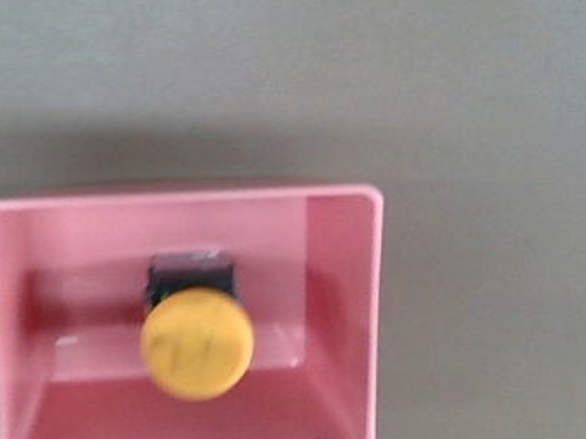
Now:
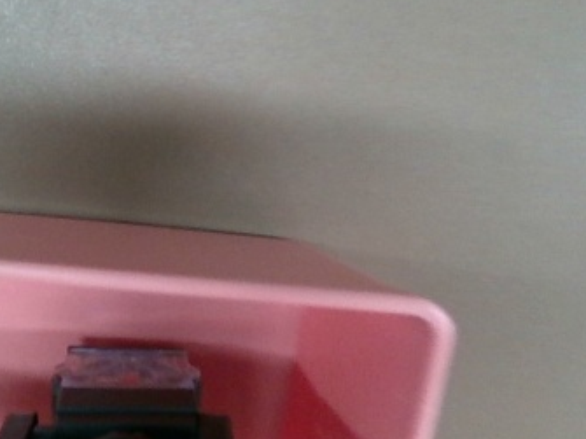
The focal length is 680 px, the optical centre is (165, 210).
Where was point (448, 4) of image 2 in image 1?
[369, 15]
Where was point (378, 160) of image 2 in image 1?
[340, 118]
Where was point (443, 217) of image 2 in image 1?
[388, 149]
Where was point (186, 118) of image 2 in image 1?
[217, 109]
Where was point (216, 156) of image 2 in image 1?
[238, 130]
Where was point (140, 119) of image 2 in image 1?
[189, 114]
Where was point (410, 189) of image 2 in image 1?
[363, 134]
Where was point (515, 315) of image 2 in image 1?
[445, 206]
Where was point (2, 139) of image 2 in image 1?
[106, 137]
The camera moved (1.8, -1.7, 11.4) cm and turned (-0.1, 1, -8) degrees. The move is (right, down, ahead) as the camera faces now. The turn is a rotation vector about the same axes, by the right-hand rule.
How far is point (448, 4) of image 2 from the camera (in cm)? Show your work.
In image 1: (369, 15)
Lens distortion: small
With the camera's turn undone = (369, 15) rotated by (0.1, -1, 8) degrees = (381, 44)
Shift in x = 381 − 448 = -67 px
Pixels from centre = 381 − 165 = 216 px
Depth = (focal length × move right − pixels from centre × move ahead) / shift = (680 × 1.8 − 216 × 11.4) / (-67) = (1224 − 2462.4) / (-67) = -1238.4 / (-67) = 18.5 cm
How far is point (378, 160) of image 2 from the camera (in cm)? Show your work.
In image 1: (340, 118)
Lens distortion: small
With the camera's turn undone = (340, 118) rotated by (0.1, -1, 8) degrees = (339, 142)
Shift in x = 339 − 378 = -39 px
Pixels from centre = 339 − 165 = 174 px
Depth = (focal length × move right − pixels from centre × move ahead) / shift = (680 × 1.8 − 174 × 11.4) / (-39) = (1224 − 1983.6) / (-39) = -759.6 / (-39) = 19.5 cm
